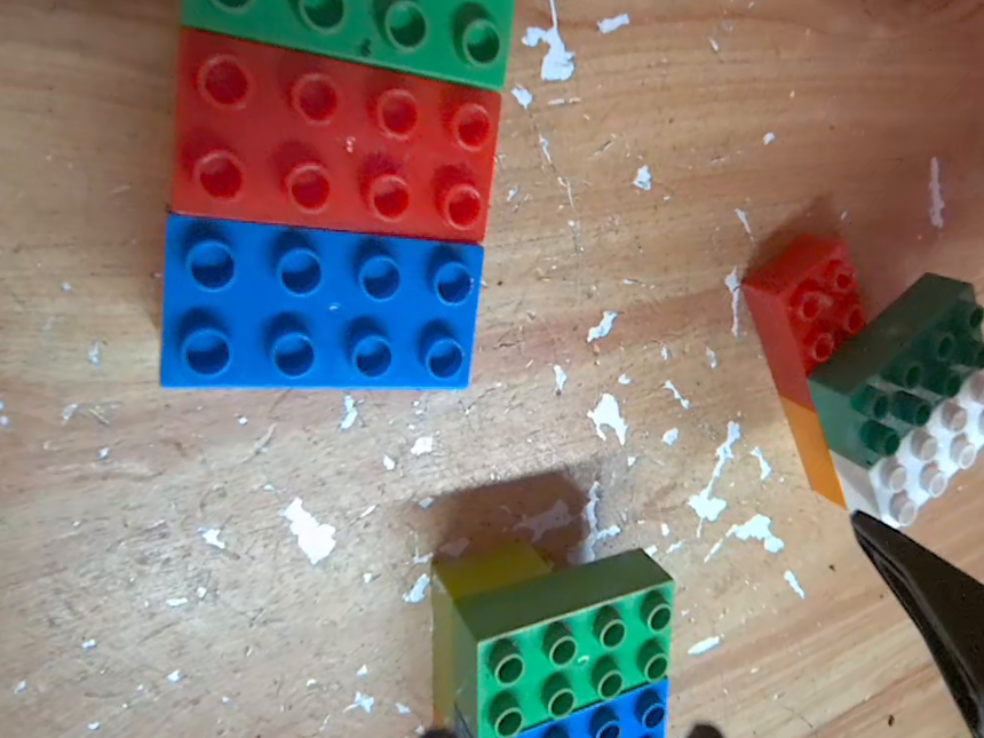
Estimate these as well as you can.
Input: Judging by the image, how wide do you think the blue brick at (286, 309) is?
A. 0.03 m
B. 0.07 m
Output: A
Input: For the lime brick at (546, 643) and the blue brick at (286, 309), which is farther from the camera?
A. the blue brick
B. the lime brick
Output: B
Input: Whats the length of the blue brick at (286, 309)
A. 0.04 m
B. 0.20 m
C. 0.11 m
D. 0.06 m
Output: D
